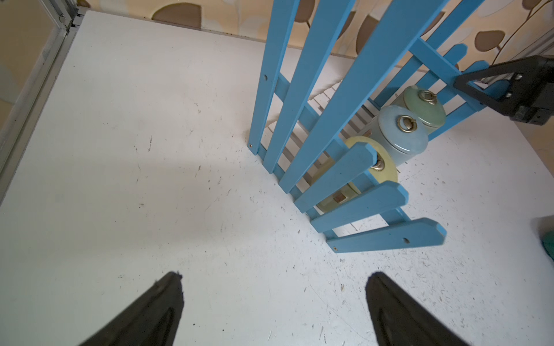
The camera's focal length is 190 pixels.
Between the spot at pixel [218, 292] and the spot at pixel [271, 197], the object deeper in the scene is the spot at pixel [271, 197].
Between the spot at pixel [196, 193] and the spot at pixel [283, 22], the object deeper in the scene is the spot at pixel [196, 193].
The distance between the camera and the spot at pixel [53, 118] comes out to 0.259 m.
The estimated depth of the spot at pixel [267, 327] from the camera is 0.227 m.
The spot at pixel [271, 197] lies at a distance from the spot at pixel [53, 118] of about 0.312 m.
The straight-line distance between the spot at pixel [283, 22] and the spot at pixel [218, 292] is 0.267 m.
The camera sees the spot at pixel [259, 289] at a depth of 0.241 m.
